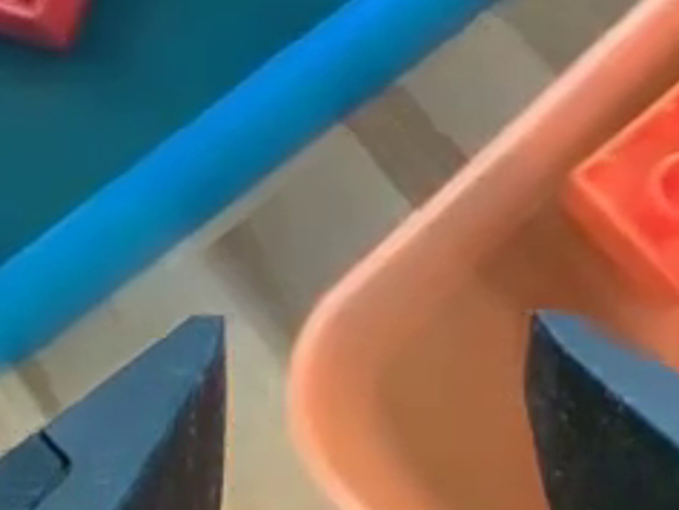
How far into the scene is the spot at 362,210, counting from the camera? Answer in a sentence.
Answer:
The spot at 362,210 has a depth from the camera of 20.7 cm.
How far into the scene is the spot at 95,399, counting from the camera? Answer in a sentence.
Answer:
The spot at 95,399 has a depth from the camera of 8.2 cm.
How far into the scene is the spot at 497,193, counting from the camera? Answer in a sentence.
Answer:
The spot at 497,193 has a depth from the camera of 16.9 cm.
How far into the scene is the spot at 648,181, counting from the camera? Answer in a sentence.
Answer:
The spot at 648,181 has a depth from the camera of 18.3 cm.
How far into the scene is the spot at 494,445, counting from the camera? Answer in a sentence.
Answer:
The spot at 494,445 has a depth from the camera of 19.7 cm.
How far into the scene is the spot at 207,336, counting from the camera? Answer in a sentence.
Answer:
The spot at 207,336 has a depth from the camera of 9.9 cm.
